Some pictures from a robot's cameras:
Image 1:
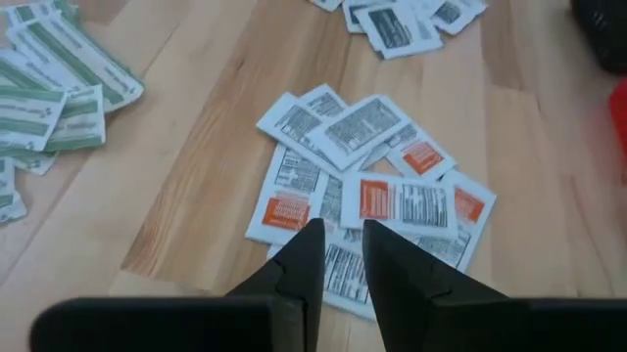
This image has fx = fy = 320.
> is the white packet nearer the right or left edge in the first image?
right
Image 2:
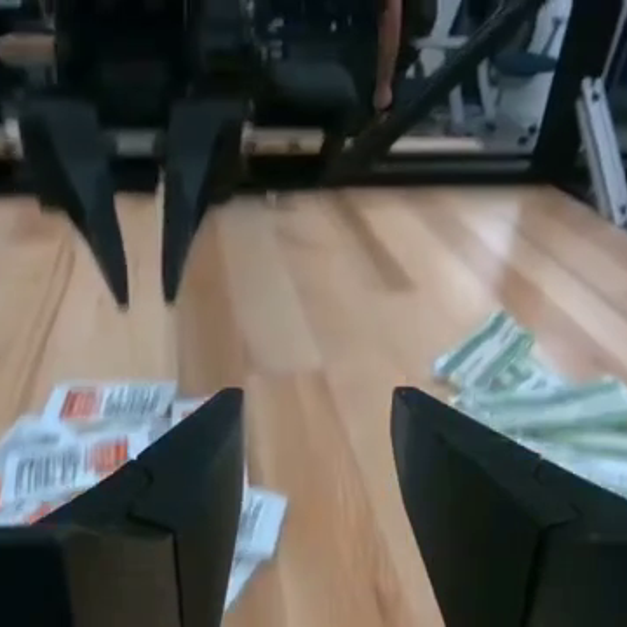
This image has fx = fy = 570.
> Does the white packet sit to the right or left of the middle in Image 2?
left
